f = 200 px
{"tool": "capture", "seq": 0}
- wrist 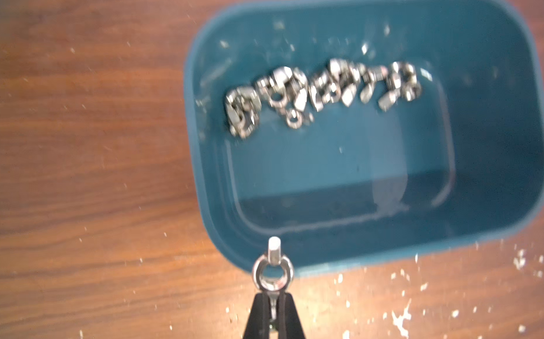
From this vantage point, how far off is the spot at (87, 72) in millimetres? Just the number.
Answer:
184
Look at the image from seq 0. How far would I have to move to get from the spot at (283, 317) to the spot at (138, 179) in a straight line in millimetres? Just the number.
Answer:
170
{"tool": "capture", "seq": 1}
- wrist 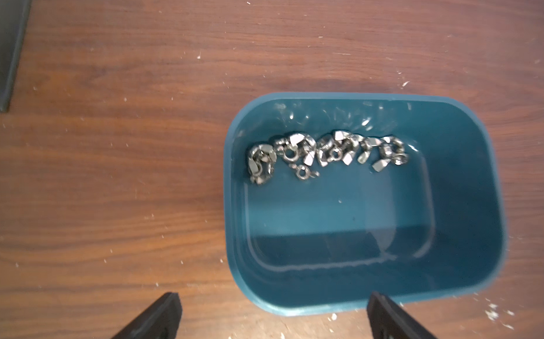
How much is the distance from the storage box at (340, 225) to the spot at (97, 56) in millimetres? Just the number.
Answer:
318
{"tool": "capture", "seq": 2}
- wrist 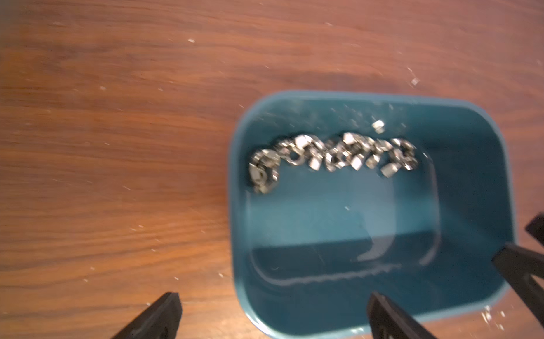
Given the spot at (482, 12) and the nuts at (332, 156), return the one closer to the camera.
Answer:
nuts at (332, 156)
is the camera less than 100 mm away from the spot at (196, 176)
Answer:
no
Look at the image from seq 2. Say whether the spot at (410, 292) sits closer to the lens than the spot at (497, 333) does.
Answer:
yes
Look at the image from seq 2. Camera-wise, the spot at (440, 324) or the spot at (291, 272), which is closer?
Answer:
spot at (291, 272)
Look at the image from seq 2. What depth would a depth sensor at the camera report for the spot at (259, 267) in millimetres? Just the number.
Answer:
180
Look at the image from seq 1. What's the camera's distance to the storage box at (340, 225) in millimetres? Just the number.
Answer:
215
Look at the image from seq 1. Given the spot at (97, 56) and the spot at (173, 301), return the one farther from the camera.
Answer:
spot at (97, 56)
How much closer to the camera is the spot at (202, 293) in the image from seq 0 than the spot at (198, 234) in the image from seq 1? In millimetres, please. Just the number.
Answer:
29
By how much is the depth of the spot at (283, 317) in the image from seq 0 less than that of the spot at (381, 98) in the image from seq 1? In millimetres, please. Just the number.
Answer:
108
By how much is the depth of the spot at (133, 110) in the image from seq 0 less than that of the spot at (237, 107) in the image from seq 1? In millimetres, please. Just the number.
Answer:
49
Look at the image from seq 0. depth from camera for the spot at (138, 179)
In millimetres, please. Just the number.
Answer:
177
